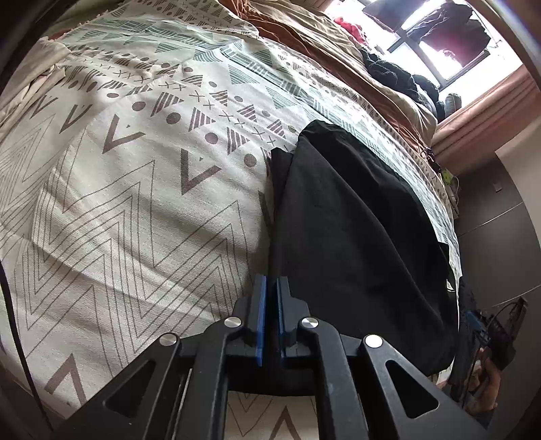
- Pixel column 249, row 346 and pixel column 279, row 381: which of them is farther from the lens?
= pixel column 279, row 381
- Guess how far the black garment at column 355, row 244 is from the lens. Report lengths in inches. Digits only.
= 8
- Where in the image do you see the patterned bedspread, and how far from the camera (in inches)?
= column 135, row 203, 5 inches
